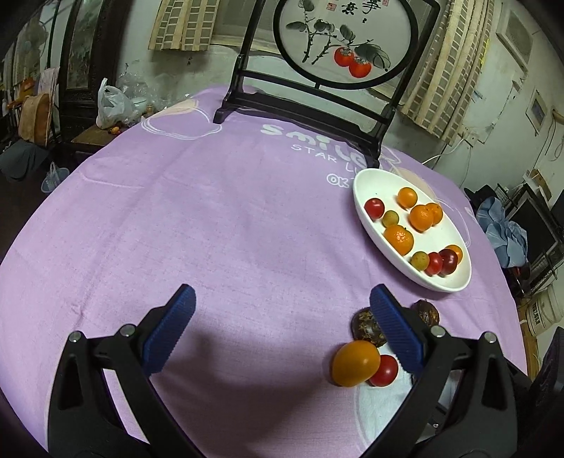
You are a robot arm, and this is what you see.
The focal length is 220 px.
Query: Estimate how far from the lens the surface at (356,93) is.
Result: 33.8in
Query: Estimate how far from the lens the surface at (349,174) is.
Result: 14.0in
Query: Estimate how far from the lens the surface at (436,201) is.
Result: 16.0in
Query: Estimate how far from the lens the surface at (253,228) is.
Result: 8.6in
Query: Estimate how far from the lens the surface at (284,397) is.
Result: 4.7in
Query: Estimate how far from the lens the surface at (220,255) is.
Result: 7.3in
